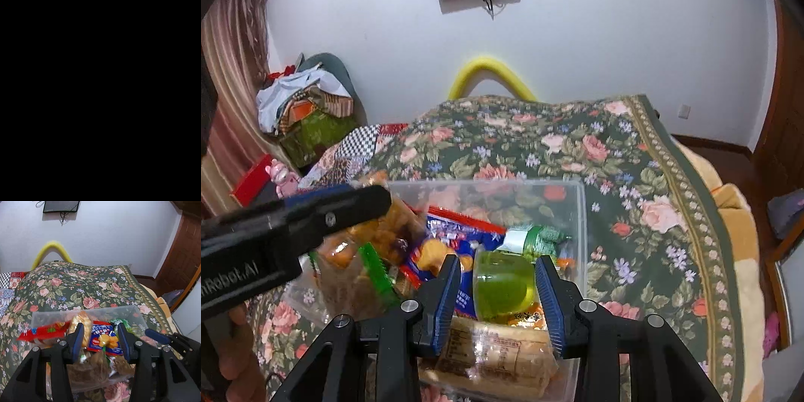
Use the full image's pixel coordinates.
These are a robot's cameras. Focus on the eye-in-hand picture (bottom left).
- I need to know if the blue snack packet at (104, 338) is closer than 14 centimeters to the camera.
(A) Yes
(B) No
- B
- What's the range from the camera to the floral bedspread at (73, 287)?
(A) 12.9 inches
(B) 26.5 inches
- A
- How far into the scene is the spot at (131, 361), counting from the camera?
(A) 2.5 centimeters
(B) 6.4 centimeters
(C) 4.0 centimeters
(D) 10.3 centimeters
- B
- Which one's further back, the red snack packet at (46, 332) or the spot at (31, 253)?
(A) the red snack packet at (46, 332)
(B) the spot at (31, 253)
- B
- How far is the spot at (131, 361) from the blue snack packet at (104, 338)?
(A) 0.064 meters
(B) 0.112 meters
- B
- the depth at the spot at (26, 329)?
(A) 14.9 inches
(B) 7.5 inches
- B
